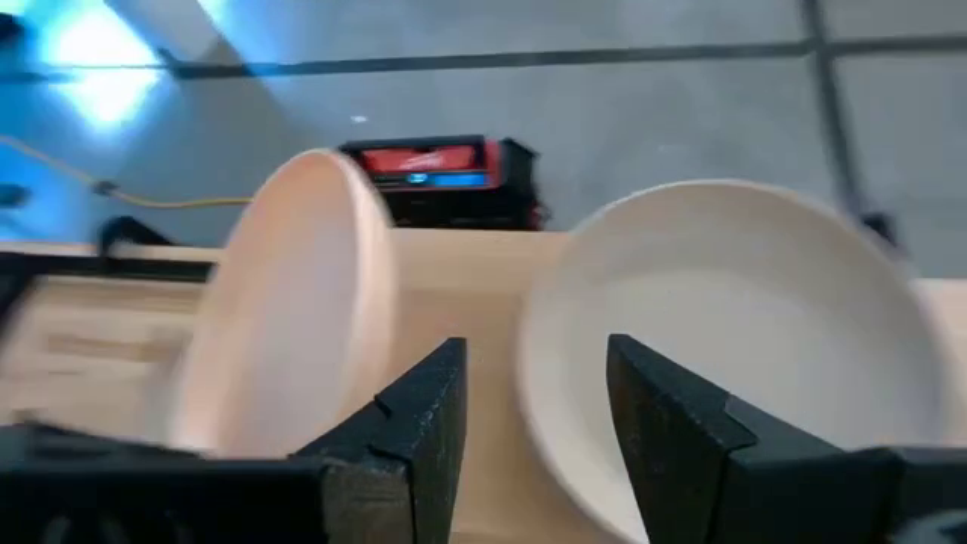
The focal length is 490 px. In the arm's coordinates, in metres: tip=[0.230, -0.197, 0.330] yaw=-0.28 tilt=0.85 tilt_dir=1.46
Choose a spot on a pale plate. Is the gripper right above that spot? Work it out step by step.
Pale plate: at (726, 327)
Spot straight below the gripper: (574, 452)
Offset right in the picture ≈ 0.094 m
Offset up in the picture ≈ 0.070 m
Picture right, in the arm's axes = (cos(yaw), sin(yaw)) = (cos(-0.28), sin(-0.28)) = (0.961, -0.276)
Picture up, in the arm's axes = (-sin(yaw), cos(yaw)) = (0.276, 0.961)
Move = offset right × picture right + offset up × picture up = 0.094 × (0.961, -0.276) + 0.070 × (0.276, 0.961) = (0.110, 0.041) m
Target = tip + move = (0.230, -0.197) + (0.110, 0.041) = (0.340, -0.156) m
Length of the move = √(0.110² + 0.041²) = 0.117 m
Lined up (within 0.02 m)? 0.117 ≥ 0.02, so no
